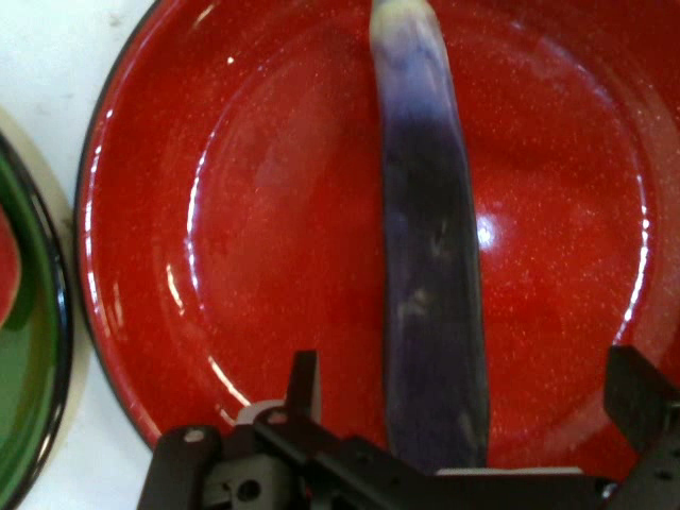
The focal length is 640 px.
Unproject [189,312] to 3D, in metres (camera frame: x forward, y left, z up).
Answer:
(0.261, 0.061, -0.024)

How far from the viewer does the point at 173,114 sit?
0.808ft

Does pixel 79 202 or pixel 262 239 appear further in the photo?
pixel 262 239

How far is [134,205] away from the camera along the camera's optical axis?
24.7 centimetres

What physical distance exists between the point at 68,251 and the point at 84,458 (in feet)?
0.290

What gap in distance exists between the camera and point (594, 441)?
9.82 inches

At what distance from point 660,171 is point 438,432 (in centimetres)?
13.0

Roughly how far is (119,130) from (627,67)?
0.616 feet

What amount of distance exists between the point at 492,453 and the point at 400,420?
5.0 cm

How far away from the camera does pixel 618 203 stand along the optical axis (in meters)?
0.249

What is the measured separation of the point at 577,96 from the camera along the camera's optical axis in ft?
0.811

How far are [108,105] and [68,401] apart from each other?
0.417 feet

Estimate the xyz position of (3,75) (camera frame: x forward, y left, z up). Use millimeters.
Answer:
(267, 139, 74)

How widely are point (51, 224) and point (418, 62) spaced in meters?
0.148

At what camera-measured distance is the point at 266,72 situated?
252mm

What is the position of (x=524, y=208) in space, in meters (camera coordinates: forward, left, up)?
(0.252, -0.072, 0.018)

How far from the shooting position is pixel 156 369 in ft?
0.814

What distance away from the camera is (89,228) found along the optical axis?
0.234 metres

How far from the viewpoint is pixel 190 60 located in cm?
23.9
